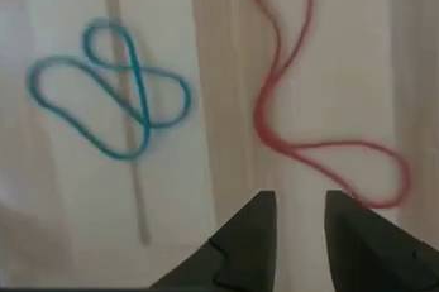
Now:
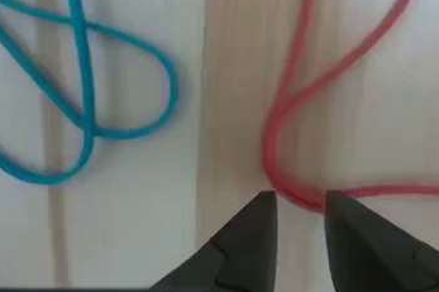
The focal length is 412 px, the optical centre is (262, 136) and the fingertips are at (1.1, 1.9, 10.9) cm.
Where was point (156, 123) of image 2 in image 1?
[181, 116]
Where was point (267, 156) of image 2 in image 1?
[258, 122]
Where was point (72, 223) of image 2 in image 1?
[144, 181]
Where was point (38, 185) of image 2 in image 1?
[124, 161]
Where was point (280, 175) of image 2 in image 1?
[267, 134]
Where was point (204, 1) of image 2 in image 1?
[196, 46]
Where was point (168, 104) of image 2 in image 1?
[185, 105]
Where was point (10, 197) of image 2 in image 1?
[109, 170]
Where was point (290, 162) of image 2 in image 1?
[272, 125]
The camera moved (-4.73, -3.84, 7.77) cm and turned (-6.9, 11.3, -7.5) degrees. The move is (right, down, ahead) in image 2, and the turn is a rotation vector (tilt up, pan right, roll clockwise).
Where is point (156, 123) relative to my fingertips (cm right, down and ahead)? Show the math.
Same point in image 1: (181, 116)
Lens distortion: small
With the camera's turn undone = (181, 116) rotated by (6.9, -11.3, 7.5) degrees = (97, 46)
Parallax in y = 46 - 123 = -77 px
Pixels from centre = 46 - 136 = -90 px
Depth = (focal length * move down - pixels from centre * move ahead) / parallax = (412 * (-3.84) - (-90) * 7.77) / (-77) = (-1582.08 - (-699.3)) / (-77) = -882.78 / (-77) = 11.5 cm
Right of the camera = (x - centre x) * depth / focal length = (156 - 262) * 11.5 / 412 = -3.0 cm
Down from the camera = (y - centre y) * depth / focal length = (123 - 136) * 11.5 / 412 = -0.4 cm
Offset = (right, down, depth) - fingertips = (-3.0, -0.4, 11.5) - (1.1, 1.9, 10.9) = (-4.1, -2.3, 0.6) cm
If I closed now, would that point be between the fingertips? no
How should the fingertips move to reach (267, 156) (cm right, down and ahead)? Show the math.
Same point in image 1: (258, 122)
Lens distortion: small
With the camera's turn undone = (258, 122) rotated by (6.9, -11.3, 7.5) degrees = (180, 65)
Parallax in y = 65 - 156 = -91 px
Pixels from centre = 65 - 136 = -71 px
Depth = (focal length * move down - pixels from centre * move ahead) / parallax = (412 * (-3.84) - (-71) * 7.77) / (-91) = (-1582.08 - (-551.67)) / (-91) = -1030.41 / (-91) = 11.3 cm
Right of the camera = (x - centre x) * depth / focal length = (267 - 262) * 11.3 / 412 = 0.1 cm
Down from the camera = (y - centre y) * depth / focal length = (156 - 136) * 11.3 / 412 = 0.5 cm
Offset = (right, down, depth) - fingertips = (0.1, 0.5, 11.3) - (1.1, 1.9, 10.9) = (-1.0, -1.4, 0.4) cm
If I closed now, would that point be between the fingertips? maybe
